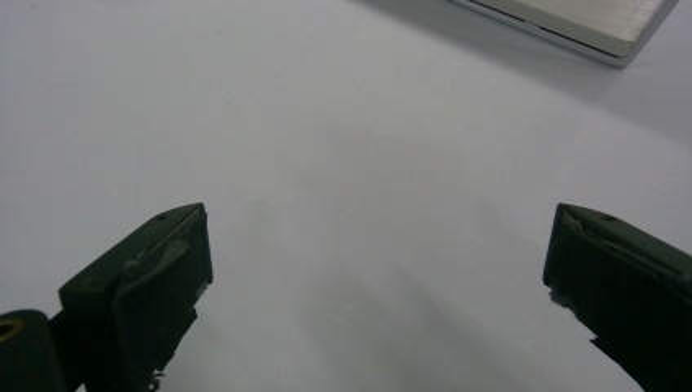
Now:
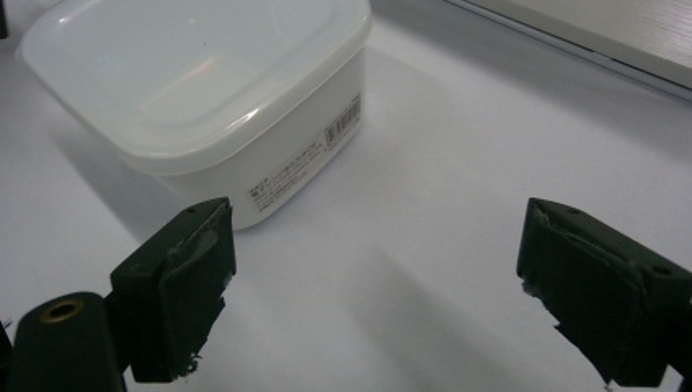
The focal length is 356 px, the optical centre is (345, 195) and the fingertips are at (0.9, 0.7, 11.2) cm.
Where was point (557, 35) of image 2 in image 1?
[494, 7]
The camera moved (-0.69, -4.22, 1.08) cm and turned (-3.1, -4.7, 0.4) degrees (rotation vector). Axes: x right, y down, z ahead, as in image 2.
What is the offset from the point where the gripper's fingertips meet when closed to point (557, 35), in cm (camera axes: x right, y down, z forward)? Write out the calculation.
Match in image 1: (494, 7)
Lens distortion: small
With the camera's turn undone = (494, 7) rotated by (3.1, 4.7, -0.4) degrees = (534, -28)
Disparity in y = -28 - 35 = -63 px
Pixels from centre = -28 - 195 = -223 px
Depth = (focal length * move down - pixels from centre * move ahead) / disparity = (356 * (-4.22) - (-223) * 1.08) / (-63) = (-1502.32 - (-240.84)) / (-63) = -1261.48 / (-63) = 20.0 cm
Right of the camera = (x - centre x) * depth / focal length = (557 - 345) * 20.0 / 356 = 11.9 cm
Down from the camera = (y - centre y) * depth / focal length = (35 - 195) * 20.0 / 356 = -9.0 cm
From the fingertips = (right, down, depth) - fingertips = (11.9, -9.0, 20.0) - (0.9, 0.7, 11.2) = (11.0, -9.7, 8.8) cm
If I closed now, would that point be between the fingertips? no
